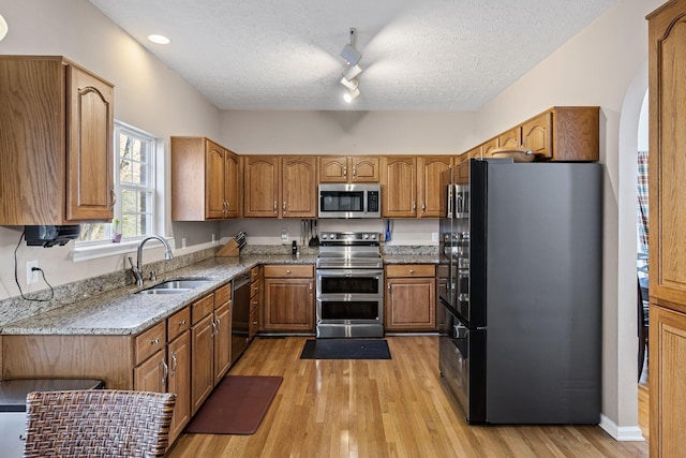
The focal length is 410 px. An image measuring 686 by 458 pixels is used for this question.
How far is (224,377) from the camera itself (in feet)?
11.4

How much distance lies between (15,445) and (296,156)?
3.86m

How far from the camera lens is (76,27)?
2.46 meters

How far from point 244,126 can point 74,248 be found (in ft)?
10.3

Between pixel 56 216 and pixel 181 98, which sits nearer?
pixel 56 216

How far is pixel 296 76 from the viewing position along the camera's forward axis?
3.96m

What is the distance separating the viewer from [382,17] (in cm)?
277

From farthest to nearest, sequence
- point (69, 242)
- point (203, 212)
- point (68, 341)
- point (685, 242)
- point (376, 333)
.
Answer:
point (376, 333)
point (203, 212)
point (69, 242)
point (68, 341)
point (685, 242)

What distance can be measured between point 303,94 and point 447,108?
6.03 feet

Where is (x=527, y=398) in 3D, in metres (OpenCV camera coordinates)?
(1.19, 1.09, 2.68)

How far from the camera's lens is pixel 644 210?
445 centimetres

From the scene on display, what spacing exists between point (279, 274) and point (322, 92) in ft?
6.68

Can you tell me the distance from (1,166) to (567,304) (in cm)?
319

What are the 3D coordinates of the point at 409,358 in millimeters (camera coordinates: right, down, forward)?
(645, 1248, 3988)

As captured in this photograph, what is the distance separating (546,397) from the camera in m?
2.68

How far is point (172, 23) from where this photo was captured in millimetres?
2875

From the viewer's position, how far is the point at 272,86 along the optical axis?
14.0 ft

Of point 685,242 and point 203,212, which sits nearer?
point 685,242

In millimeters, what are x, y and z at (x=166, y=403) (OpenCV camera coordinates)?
(-498, 493, 1170)

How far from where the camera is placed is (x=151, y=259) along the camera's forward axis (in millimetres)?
3383

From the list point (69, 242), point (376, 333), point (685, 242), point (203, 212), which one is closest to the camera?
point (685, 242)

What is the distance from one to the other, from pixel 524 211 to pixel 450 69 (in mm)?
1723

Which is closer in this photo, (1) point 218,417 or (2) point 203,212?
(1) point 218,417
